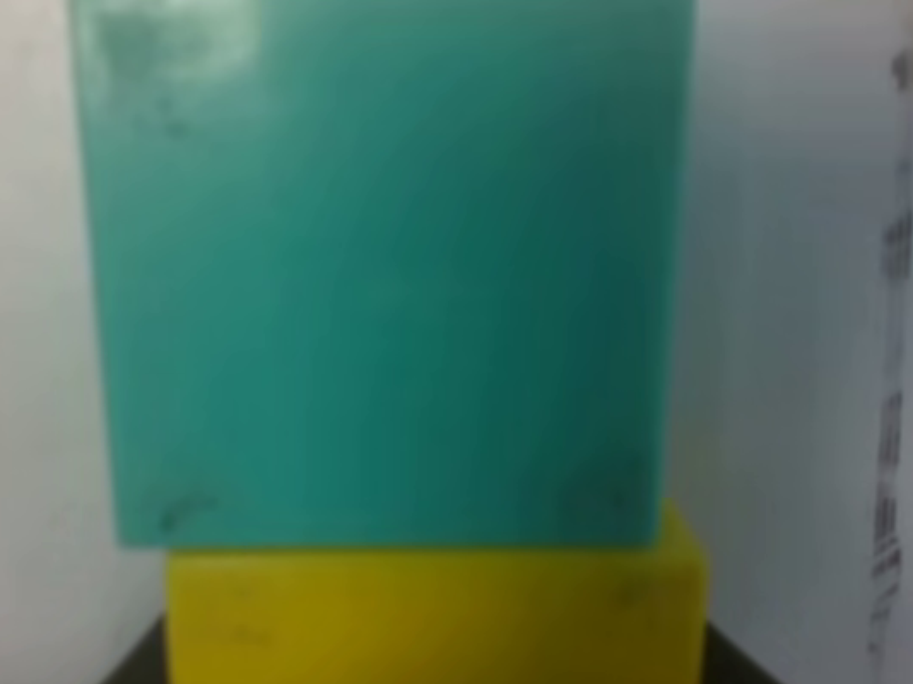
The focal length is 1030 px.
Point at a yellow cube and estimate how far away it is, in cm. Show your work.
Position in the image: (431, 662)
Opposite edges: (164, 636), (705, 636)
Apparent size = 705 - 164 = 541 px
True size ≈ 4.3 cm
Distance from the camera = focal length * true size / apparent size = 1030 * 4.3 / 541 = 8.2 cm
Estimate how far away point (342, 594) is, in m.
0.081
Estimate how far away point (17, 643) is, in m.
0.101
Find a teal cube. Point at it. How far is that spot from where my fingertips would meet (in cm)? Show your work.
Where the fingertips would meet: at (407, 631), depth ≈ 12.0 cm
Teal cube: at (382, 260), depth ≈ 7.4 cm
Forward = object depth - fingertip depth = 7.4 - 12.0 = -4.6 cm
Right of the fingertips ≈ -0.4 cm
Down from the fingertips ≈ -3.8 cm
Straight-line distance = sqrt(forward^2 + right^2 + down^2) = sqrt((-4.6)^2 + (-0.4)^2 + (-3.8)^2) = 6.0 cm
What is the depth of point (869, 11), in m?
0.106
